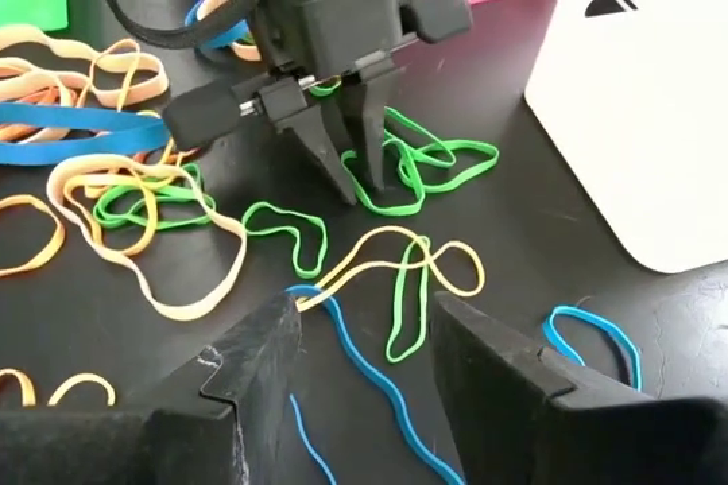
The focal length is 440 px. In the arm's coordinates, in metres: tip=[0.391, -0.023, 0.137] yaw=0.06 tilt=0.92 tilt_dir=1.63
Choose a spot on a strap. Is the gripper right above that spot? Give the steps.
Strap: at (47, 253)
Spot straight below the gripper: (347, 416)
Gap right in the image ≈ -0.180 m
Gap up in the image ≈ 0.090 m
Image right, in the arm's axes = (cos(yaw), sin(yaw)) = (cos(0.06), sin(0.06)) = (0.998, 0.060)
Image up, in the arm's axes = (-sin(yaw), cos(yaw)) = (-0.060, 0.998)
Move = gap right × image right + gap up × image up = -0.180 × (0.998, 0.060) + 0.090 × (-0.060, 0.998) = (-0.185, 0.079) m
Goal = tip + move = (0.391, -0.023) + (-0.185, 0.079) = (0.206, 0.056) m
Distance to move = √((-0.185)² + 0.079²) = 0.201 m
Lined up (within 0.02 m)? 0.201 ≥ 0.02, so no
